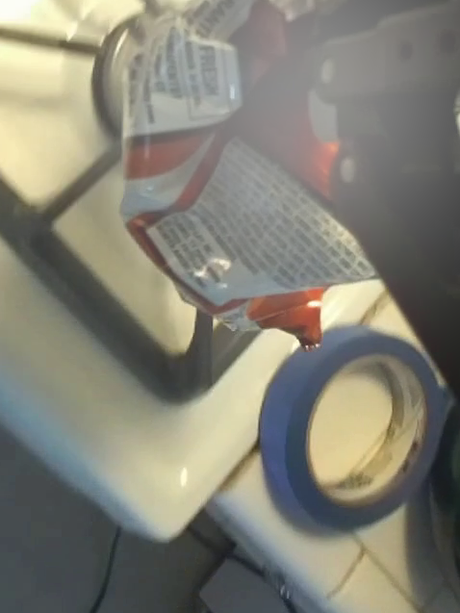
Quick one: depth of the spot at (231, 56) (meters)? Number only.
0.141
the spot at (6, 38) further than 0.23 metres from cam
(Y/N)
Y
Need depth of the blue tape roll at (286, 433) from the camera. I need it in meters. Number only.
0.379
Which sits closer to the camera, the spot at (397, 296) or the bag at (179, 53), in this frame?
spot at (397, 296)
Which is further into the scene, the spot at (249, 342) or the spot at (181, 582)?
spot at (181, 582)
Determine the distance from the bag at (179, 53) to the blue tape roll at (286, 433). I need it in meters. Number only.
0.266
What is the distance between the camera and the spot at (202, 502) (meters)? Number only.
0.396
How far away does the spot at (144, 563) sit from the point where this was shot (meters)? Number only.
1.480
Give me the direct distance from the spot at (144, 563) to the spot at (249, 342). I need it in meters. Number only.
1.199
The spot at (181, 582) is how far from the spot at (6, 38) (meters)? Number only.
1.400
